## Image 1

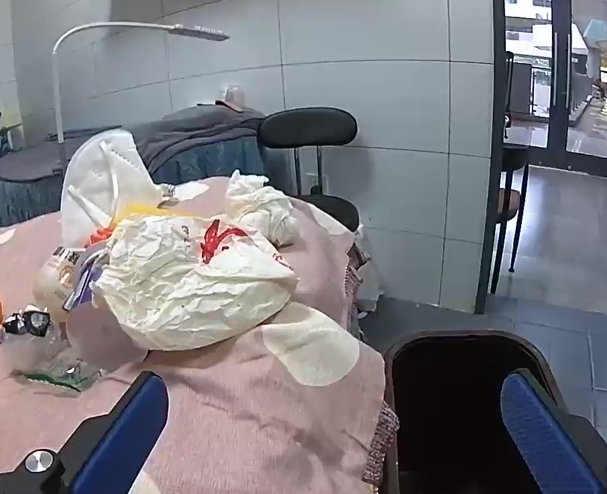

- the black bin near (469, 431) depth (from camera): 22.5 inches.
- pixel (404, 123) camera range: 50.0 inches.
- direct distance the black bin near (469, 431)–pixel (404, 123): 38.9 inches.
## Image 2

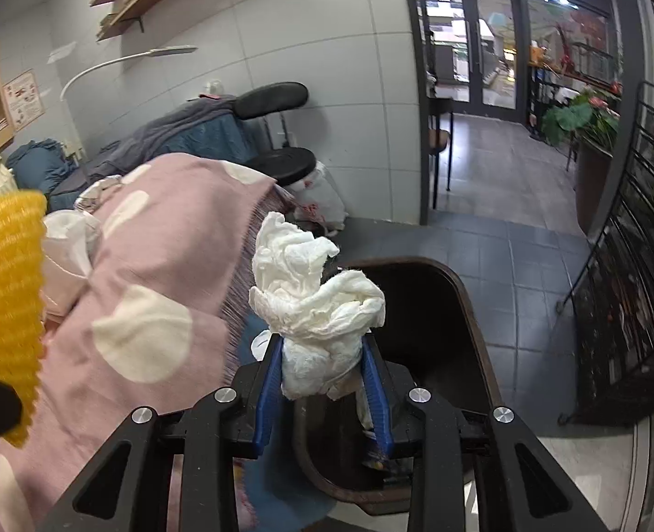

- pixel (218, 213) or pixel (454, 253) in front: Pixel (218, 213).
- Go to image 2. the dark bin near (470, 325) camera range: 11.8 inches.
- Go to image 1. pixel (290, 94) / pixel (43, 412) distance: 54.4 inches.
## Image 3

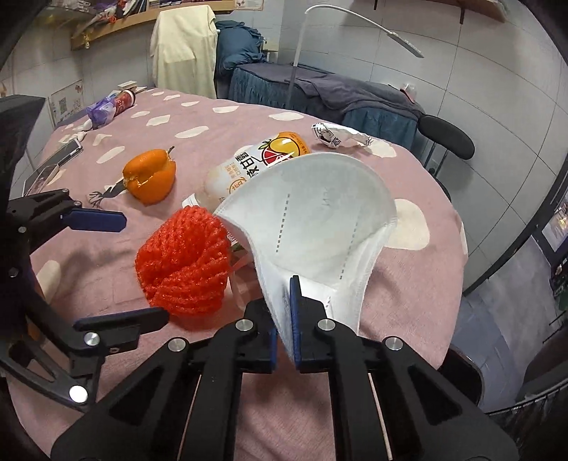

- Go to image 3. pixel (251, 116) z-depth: 16.0 inches.
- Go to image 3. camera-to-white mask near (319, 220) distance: 5.7 inches.
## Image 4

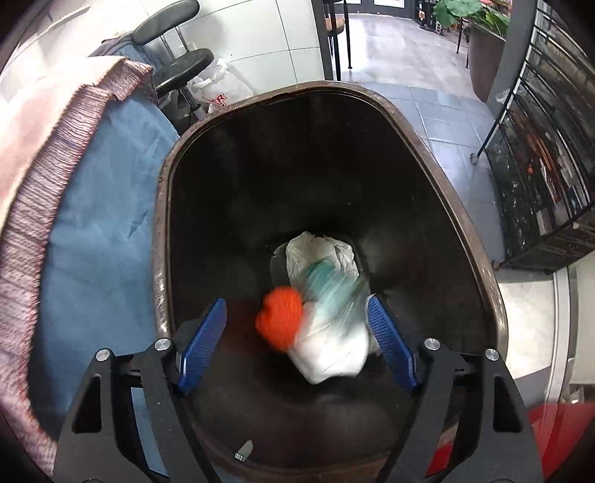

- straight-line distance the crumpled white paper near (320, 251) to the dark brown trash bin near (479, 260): 12.3 inches.
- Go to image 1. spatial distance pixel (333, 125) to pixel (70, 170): 41.6 inches.
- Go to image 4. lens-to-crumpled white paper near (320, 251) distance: 16.2 inches.
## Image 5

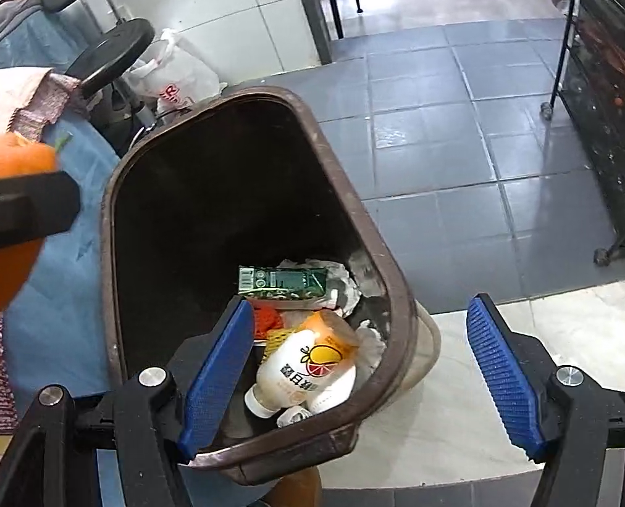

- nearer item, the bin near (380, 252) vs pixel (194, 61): The bin near (380, 252).
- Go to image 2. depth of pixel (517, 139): 99.6 inches.
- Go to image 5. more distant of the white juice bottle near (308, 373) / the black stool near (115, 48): The black stool.
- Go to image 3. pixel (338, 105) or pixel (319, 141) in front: Pixel (319, 141).
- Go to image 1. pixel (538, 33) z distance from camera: 127.9 inches.
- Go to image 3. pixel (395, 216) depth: 5.6 inches.
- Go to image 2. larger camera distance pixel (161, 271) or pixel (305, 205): Pixel (305, 205).
